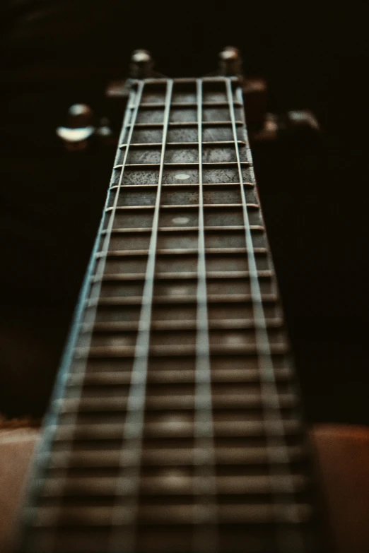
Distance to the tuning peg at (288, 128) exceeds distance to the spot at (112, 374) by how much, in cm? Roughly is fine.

8 centimeters

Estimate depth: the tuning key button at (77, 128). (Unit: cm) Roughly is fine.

27 centimeters

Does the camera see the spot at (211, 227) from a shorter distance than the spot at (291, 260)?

yep

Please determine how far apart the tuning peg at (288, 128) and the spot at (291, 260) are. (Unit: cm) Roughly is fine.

5 centimeters

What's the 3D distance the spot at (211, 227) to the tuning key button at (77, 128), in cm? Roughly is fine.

8 centimeters

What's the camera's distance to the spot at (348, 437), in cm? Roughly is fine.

21 centimeters

